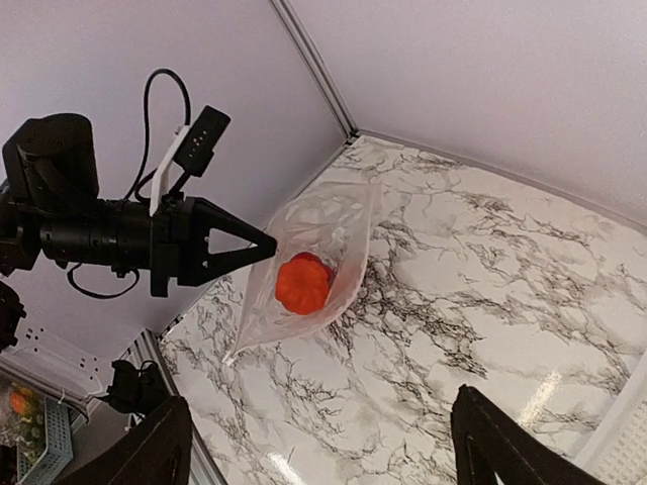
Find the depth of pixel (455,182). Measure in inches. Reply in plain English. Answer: Pixel (455,182) lies at roughly 24.0 inches from the camera.
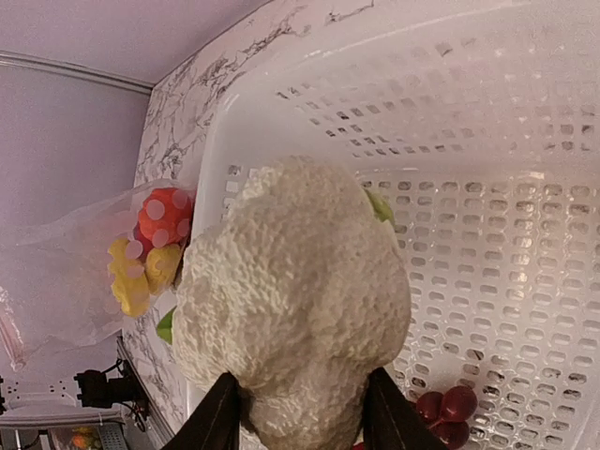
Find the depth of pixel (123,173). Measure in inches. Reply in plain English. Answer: Pixel (123,173) lies at roughly 31.4 inches from the camera.
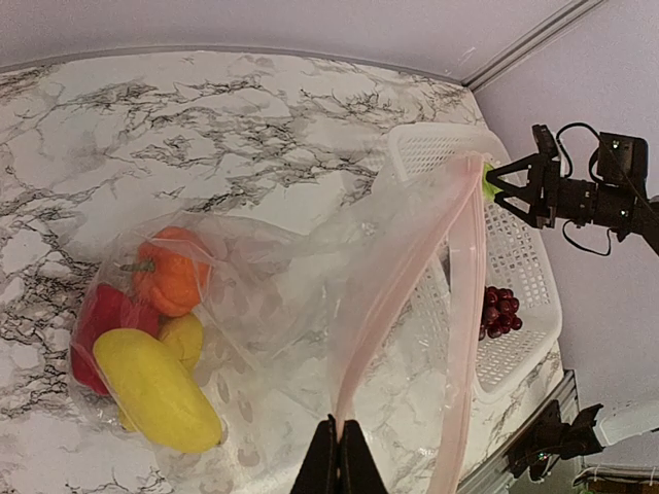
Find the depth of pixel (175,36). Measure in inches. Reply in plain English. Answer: Pixel (175,36) lies at roughly 15.0 inches from the camera.
